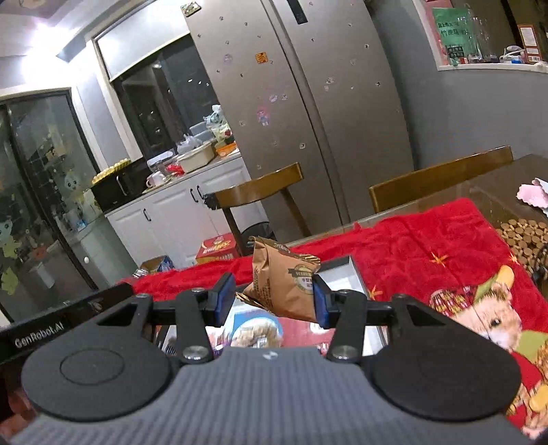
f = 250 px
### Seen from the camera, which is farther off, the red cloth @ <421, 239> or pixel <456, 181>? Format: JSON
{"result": "pixel <456, 181>"}

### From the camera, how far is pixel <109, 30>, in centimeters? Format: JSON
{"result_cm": 154.1}

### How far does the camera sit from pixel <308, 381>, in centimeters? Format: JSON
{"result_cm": 4.6}

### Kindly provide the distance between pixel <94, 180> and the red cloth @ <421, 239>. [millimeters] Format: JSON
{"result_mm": 2309}

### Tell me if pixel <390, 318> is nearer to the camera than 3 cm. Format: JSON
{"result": false}

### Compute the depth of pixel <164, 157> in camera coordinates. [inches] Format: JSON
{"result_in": 79.6}

